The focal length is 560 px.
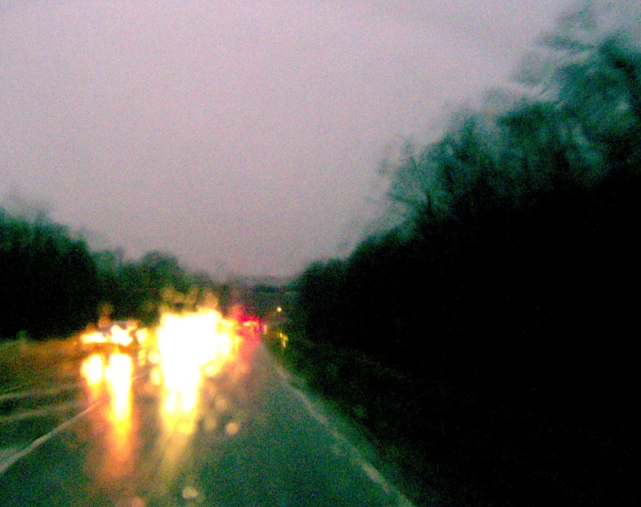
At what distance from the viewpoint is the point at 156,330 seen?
4975 cm

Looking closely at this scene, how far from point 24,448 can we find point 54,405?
3283mm

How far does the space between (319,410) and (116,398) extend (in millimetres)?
4350

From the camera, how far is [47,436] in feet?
21.8

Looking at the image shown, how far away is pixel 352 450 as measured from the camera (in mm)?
6426

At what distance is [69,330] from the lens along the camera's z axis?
40905mm

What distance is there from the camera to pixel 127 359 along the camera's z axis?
25899 millimetres

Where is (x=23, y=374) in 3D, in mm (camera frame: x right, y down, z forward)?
(-14515, 5776, 24776)

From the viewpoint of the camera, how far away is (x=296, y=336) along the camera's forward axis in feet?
85.4

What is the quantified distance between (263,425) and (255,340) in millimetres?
29660

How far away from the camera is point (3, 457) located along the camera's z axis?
5.52 m

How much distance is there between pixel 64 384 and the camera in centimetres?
1152

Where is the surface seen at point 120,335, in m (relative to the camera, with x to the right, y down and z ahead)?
(-9.88, 3.95, 26.02)

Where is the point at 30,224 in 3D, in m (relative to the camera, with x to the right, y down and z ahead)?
(-22.63, -2.42, 40.52)

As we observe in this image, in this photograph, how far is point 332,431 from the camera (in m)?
7.47

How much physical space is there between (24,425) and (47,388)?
360 cm

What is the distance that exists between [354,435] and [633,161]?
6.56 meters
